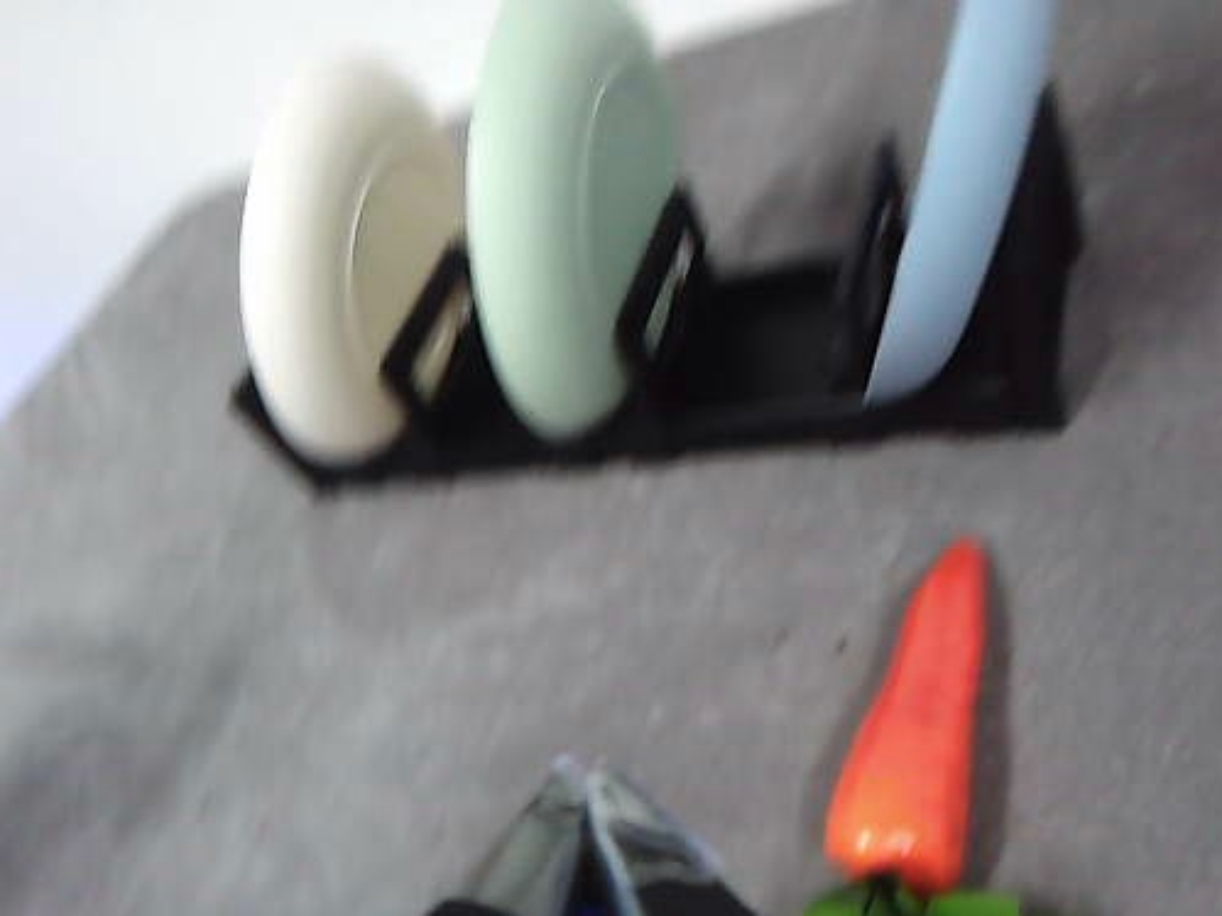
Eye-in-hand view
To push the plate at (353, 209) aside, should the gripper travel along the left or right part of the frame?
Left.
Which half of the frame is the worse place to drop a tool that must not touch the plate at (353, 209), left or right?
Left.
